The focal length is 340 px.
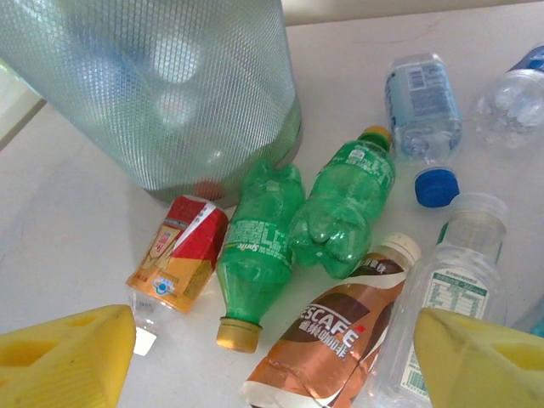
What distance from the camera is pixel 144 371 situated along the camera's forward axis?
278mm

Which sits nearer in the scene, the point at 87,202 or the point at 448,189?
the point at 448,189

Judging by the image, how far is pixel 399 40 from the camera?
0.448 m

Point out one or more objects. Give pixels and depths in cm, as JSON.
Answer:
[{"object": "tabletop", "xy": [68, 246], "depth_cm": 38.7}, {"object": "bin", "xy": [171, 101], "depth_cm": 24.1}]

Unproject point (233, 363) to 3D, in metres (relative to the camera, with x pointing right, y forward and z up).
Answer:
(-0.029, 0.263, -0.126)

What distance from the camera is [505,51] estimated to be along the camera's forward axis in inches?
15.08

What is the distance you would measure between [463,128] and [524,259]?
0.474ft

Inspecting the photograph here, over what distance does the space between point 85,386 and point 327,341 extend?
15.4 cm

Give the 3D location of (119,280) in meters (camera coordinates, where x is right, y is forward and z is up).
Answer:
(-0.154, 0.339, -0.078)

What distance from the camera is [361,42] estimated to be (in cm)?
46.7

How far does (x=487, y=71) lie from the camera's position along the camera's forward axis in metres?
0.371

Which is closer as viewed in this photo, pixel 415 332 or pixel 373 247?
pixel 415 332

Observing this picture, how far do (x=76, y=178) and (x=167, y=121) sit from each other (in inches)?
11.04

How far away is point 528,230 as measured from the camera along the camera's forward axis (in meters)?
0.260

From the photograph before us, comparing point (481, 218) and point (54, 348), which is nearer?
point (54, 348)

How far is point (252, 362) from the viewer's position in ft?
0.852

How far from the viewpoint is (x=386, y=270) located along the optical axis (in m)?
0.236

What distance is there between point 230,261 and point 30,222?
0.336m
